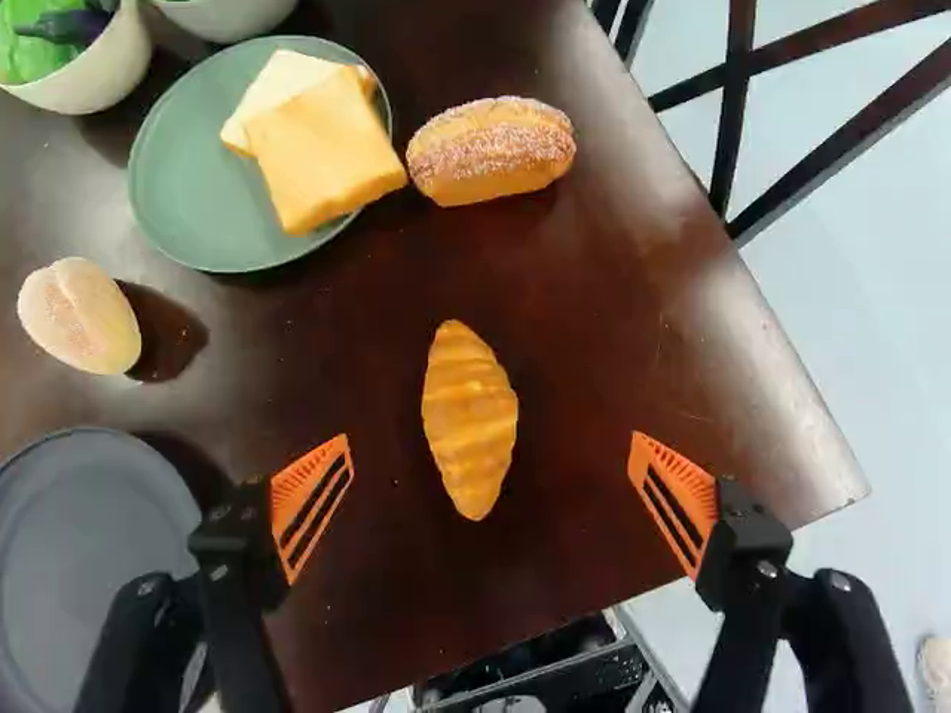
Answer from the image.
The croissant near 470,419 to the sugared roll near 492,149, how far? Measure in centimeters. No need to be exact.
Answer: 20 centimeters
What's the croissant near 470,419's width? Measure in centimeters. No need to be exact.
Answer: 7 centimeters
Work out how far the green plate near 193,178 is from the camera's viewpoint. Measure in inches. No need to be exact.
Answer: 13 inches
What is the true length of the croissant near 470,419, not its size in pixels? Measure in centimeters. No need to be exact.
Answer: 13 centimeters
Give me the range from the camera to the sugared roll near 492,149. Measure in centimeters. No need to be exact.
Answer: 26 centimeters
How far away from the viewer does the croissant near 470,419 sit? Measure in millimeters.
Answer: 233 millimeters
